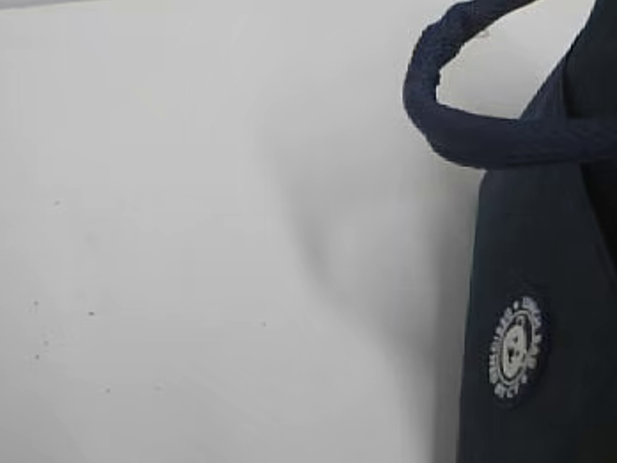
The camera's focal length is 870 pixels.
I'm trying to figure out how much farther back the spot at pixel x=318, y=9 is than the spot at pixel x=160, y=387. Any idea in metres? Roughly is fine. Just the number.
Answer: 0.10
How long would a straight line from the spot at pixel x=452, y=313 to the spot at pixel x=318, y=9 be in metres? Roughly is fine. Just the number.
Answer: 0.18
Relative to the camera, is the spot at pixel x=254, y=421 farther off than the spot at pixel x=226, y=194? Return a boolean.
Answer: false
